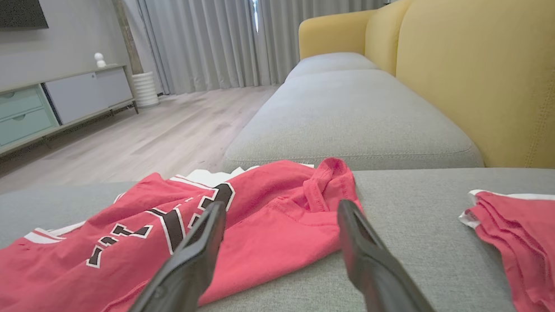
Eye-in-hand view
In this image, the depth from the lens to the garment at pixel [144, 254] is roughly 22.8 cm.
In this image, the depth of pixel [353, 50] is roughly 254.2 cm.
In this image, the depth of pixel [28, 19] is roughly 215.1 cm.
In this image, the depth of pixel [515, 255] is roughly 18.2 cm.
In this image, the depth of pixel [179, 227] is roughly 25.2 cm.
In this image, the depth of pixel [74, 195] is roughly 42.6 cm.
